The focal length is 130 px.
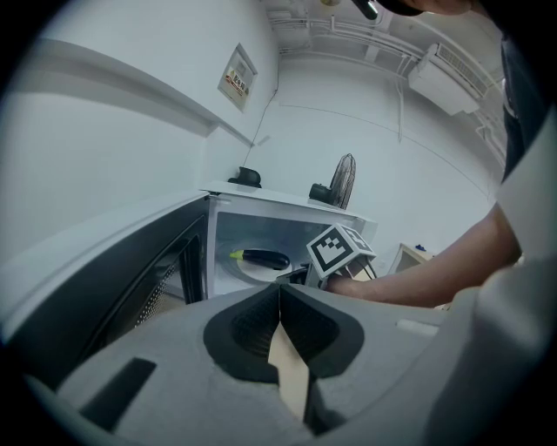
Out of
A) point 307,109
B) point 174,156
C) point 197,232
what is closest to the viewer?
point 197,232

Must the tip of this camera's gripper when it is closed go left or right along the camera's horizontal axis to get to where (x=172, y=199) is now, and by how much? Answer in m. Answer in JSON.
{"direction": "left", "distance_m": 0.097}

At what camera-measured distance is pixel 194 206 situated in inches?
4.55

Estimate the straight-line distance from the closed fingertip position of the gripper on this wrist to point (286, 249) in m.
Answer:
0.384

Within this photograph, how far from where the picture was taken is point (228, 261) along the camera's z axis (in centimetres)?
34.5

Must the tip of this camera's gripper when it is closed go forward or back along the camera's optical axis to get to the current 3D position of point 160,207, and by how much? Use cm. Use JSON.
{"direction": "back", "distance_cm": 4.1}

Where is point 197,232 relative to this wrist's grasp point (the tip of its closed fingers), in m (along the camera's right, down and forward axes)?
(-0.099, -0.040, 0.024)

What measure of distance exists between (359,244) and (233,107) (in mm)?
1387

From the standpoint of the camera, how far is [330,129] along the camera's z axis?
1.373 metres

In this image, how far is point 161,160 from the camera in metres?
0.663

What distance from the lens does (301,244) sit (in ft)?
1.482

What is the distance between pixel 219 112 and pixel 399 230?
94.50 inches

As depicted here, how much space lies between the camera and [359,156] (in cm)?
136.6

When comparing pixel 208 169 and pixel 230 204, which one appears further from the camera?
pixel 208 169

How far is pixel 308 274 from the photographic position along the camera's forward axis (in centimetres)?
21.1

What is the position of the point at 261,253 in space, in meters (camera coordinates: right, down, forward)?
(-0.049, 0.096, 0.368)

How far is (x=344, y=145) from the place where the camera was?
1.377 m

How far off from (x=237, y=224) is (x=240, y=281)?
225 millimetres

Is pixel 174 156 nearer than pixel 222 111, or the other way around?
pixel 174 156

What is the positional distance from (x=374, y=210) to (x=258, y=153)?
166.7cm

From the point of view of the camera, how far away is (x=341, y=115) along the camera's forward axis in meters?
1.299

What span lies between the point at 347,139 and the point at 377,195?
30.70 inches

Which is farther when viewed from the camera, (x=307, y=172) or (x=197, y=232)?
(x=307, y=172)

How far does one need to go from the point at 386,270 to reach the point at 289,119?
250.4 cm

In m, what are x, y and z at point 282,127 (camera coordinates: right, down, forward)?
(0.046, -1.187, 1.482)

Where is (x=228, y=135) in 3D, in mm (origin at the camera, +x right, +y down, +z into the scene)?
(-480, -810, 1085)

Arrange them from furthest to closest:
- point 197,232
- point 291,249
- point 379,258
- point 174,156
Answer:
point 379,258 → point 174,156 → point 291,249 → point 197,232
